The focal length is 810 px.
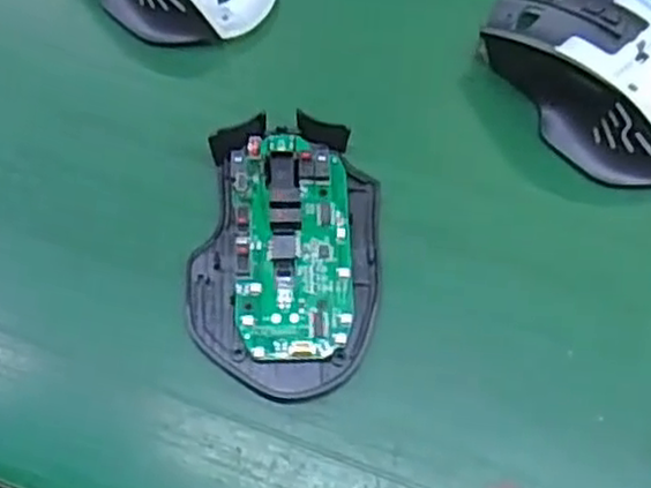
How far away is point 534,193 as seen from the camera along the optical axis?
347 mm

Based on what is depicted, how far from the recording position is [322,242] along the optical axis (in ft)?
1.060

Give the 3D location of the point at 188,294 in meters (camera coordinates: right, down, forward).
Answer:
(-0.054, 0.021, 0.318)

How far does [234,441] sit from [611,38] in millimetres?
220

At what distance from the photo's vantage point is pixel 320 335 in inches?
12.03

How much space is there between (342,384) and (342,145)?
0.102 meters

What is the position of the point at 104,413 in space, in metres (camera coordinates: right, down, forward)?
(-0.083, 0.064, 0.299)

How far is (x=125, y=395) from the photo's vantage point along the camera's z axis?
301 millimetres

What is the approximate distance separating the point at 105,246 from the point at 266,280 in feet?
0.221

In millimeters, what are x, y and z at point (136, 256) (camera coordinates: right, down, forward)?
(-75, 6, 323)

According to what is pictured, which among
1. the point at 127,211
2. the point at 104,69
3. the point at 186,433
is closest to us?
the point at 186,433

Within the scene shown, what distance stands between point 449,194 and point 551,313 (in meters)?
0.066

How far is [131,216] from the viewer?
0.330 meters

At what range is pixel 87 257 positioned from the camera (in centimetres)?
32.2

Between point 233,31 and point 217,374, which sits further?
point 233,31

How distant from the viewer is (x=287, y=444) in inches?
11.57

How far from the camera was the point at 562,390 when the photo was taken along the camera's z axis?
1.006 ft

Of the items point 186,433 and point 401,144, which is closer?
point 186,433

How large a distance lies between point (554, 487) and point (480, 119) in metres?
0.161

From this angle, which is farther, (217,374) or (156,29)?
(156,29)

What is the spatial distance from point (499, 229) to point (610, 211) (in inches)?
1.87

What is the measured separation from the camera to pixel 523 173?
351mm

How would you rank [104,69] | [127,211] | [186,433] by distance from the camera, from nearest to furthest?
[186,433], [127,211], [104,69]
